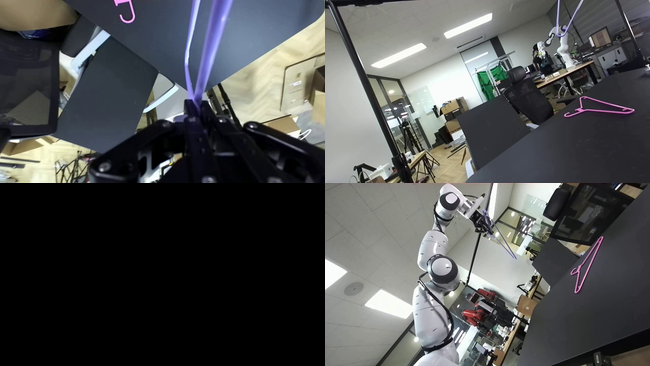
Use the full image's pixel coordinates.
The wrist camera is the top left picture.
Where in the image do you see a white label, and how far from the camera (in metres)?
[296, 83], 2.338 metres

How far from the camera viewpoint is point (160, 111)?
1596 millimetres

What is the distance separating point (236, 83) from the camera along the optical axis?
220.9 cm

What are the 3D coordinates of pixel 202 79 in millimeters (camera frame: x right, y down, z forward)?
(30, -10, 142)

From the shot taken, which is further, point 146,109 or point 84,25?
point 146,109

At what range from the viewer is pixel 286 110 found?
2.79 metres

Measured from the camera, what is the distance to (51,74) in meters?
0.88

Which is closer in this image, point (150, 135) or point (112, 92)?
point (150, 135)

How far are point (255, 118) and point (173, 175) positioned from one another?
3.13 meters

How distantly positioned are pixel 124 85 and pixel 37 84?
408mm

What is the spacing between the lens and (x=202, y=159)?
83mm

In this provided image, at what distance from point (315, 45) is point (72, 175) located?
3.73 metres

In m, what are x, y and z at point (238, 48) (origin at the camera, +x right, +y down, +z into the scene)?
(0.350, -0.206, 0.870)

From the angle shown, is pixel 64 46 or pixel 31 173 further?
pixel 31 173

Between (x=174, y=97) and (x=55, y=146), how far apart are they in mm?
2142

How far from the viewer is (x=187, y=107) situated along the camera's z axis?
0.507 feet

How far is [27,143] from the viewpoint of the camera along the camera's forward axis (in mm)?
1972

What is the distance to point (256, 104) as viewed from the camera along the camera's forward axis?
258.5 cm
